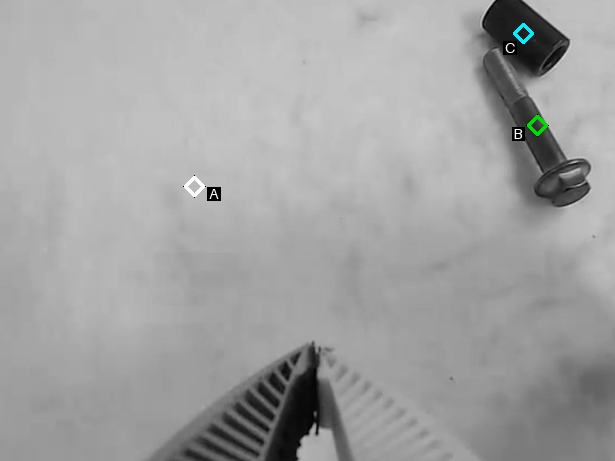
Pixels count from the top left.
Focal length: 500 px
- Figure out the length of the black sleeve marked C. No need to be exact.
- 36 millimeters
